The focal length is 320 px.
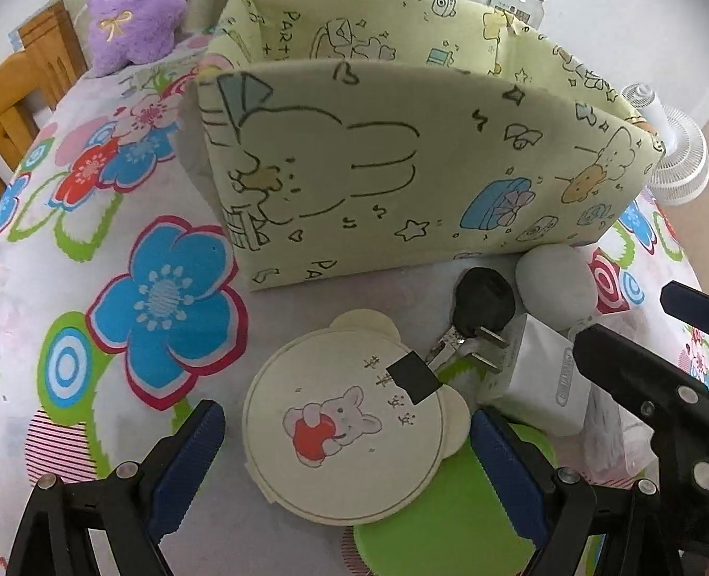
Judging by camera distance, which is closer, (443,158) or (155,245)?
(443,158)

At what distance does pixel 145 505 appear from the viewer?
52mm

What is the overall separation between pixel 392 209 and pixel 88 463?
0.165 meters

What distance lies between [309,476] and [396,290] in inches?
3.41

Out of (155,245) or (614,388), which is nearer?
(614,388)

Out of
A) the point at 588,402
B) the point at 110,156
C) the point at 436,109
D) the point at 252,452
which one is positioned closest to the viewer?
the point at 436,109

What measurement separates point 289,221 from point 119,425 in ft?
0.366

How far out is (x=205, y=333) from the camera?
12.5 centimetres

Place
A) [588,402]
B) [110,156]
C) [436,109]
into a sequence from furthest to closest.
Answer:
1. [110,156]
2. [588,402]
3. [436,109]

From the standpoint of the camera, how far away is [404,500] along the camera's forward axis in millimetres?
89

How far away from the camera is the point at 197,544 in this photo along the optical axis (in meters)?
0.084

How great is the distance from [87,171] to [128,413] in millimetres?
182

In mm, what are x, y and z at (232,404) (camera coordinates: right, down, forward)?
(-48, 45, 113)

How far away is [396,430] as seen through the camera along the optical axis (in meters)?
0.102

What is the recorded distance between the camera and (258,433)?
0.332ft

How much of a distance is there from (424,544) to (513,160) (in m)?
0.138

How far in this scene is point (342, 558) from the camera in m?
0.090

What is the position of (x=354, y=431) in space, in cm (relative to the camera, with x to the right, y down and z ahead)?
(0.0, 4.8, 10.1)

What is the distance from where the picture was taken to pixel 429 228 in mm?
115

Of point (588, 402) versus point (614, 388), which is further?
point (588, 402)

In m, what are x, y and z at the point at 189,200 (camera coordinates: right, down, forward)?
(-0.090, -0.050, 0.156)

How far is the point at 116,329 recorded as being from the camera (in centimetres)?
11.9

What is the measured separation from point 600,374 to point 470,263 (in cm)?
8.9
